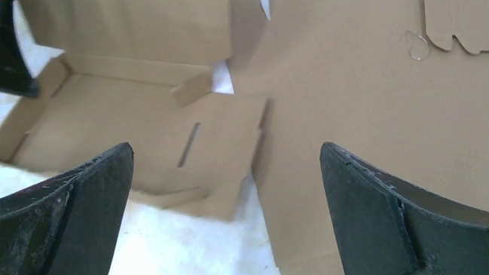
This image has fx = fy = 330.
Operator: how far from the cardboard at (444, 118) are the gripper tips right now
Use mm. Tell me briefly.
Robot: The separation between the fingertips and the cardboard at (444, 118) measures 237mm.
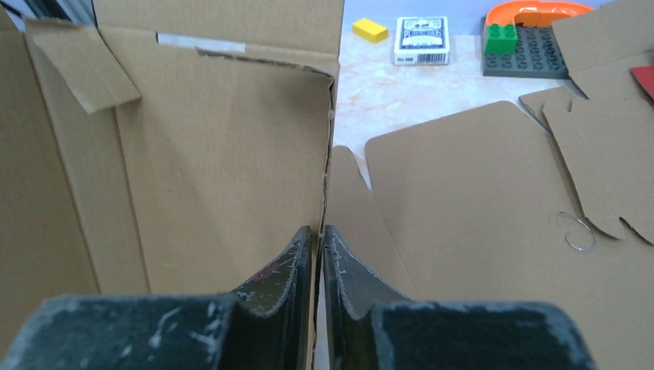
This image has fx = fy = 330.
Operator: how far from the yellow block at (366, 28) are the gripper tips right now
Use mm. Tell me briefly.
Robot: The separation between the fingertips and the yellow block at (366, 28) measures 405mm.
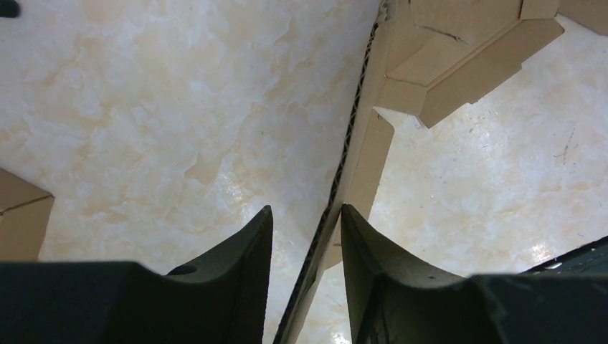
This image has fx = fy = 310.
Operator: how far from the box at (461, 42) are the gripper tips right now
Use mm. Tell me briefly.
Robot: The separation between the fingertips and the box at (461, 42) measures 210mm.
